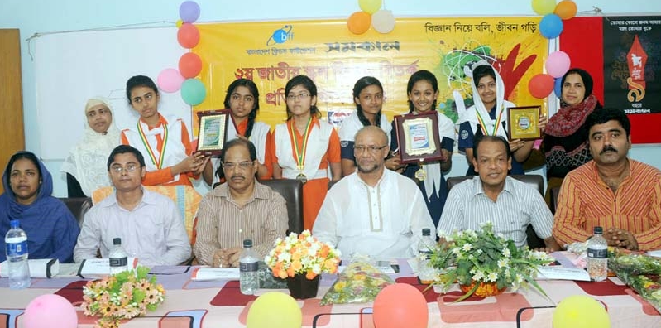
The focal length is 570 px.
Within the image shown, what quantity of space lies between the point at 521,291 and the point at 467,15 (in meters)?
3.57

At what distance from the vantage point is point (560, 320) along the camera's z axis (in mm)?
2022

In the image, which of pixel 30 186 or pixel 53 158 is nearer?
pixel 30 186

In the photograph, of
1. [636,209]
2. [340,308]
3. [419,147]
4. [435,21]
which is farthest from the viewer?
[435,21]

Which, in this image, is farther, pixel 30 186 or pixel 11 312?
pixel 30 186

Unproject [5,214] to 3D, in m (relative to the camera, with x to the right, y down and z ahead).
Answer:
(-1.97, 0.31, 3.47)

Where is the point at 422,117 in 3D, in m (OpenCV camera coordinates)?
(0.67, -0.34, 4.16)

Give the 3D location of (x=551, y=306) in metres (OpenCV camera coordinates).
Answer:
(0.83, 0.53, 2.15)

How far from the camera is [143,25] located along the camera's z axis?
540 cm

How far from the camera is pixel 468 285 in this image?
223 cm

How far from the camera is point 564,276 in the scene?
2.43 metres

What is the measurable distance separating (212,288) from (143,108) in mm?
2445

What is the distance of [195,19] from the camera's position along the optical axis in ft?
17.3

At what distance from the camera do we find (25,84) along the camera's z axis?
5.55 m

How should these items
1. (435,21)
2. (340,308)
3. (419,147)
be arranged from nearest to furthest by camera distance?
(340,308)
(419,147)
(435,21)

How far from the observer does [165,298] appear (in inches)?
92.2

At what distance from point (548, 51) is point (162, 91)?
3606 millimetres

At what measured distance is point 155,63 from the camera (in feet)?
17.7

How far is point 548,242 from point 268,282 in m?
1.75

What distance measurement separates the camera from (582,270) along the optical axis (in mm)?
2507

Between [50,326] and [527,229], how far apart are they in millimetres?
2694

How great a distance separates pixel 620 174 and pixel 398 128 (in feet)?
4.97

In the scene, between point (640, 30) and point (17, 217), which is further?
point (640, 30)
